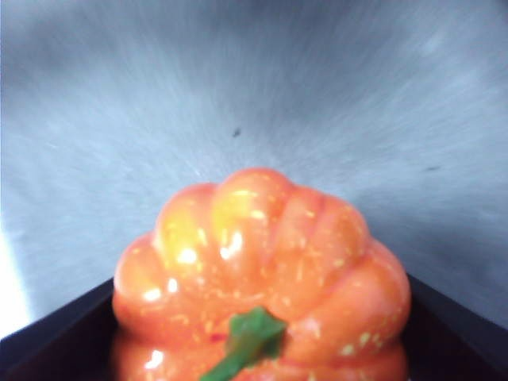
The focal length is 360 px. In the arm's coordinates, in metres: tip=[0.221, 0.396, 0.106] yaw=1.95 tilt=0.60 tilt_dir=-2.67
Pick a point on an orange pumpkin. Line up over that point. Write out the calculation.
Orange pumpkin: pixel (236, 245)
Going straight down, the gripper lands at: (263, 275)
Offset right in the image ≈ -0.004 m
Offset up in the image ≈ 0.006 m
Image right, in the arm's axes = (cos(yaw), sin(yaw)) = (cos(1.95), sin(1.95)) = (-0.370, 0.929)
Image up, in the arm's axes = (-sin(yaw), cos(yaw)) = (-0.929, -0.370)
Move = offset right * image right + offset up * image up = -0.004 * (-0.370, 0.929) + 0.006 * (-0.929, -0.370) = (-0.004, -0.006) m
New position = tip + move = (0.221, 0.396) + (-0.004, -0.006) = (0.217, 0.390) m
Length of the move = sqrt((-0.004)^2 + (-0.006)^2) = 0.007 m
Lined up before moving (within 0.02 m)? 0.007 < 0.02, so yes
